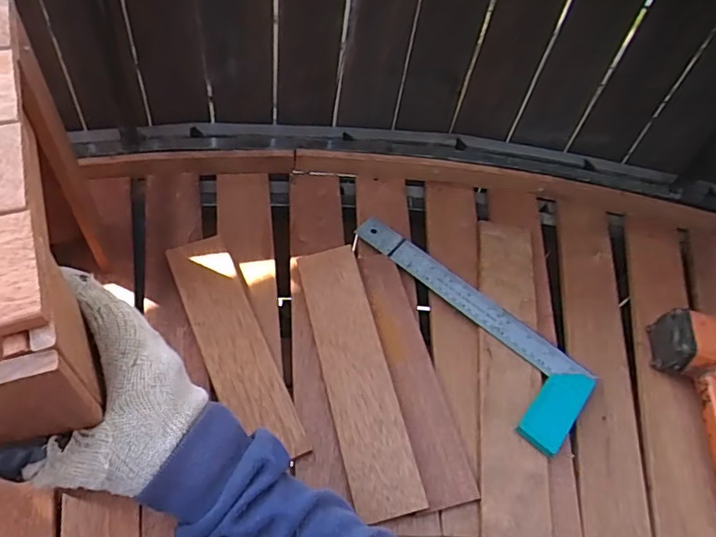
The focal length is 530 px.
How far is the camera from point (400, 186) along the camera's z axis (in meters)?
0.70

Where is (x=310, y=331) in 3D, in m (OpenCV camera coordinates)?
(-0.051, 0.067, 0.565)

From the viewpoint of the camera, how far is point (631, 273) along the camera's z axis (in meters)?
0.69

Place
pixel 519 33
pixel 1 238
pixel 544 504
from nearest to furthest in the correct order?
1. pixel 1 238
2. pixel 544 504
3. pixel 519 33

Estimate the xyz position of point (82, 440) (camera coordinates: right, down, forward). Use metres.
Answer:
(-0.167, 0.104, 0.311)

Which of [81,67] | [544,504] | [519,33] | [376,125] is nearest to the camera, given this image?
[544,504]

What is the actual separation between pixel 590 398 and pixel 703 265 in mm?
290

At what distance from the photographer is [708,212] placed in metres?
0.78

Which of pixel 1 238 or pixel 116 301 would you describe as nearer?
pixel 1 238

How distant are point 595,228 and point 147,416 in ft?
2.04

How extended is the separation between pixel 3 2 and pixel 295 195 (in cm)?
37.2

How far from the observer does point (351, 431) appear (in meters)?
0.51

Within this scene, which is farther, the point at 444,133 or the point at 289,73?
the point at 444,133

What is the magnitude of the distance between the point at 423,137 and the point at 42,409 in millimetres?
576

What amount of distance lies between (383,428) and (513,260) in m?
0.27

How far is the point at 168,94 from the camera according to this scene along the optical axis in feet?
2.07

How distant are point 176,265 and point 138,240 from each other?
7.2cm

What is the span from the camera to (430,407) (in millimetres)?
537

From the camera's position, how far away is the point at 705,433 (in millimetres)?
575

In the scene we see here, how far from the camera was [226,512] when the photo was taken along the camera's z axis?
0.34 m

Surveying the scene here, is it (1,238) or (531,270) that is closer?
(1,238)

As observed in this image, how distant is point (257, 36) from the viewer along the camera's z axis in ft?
1.97

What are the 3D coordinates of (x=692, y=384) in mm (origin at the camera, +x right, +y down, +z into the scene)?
(357, 124, 602)
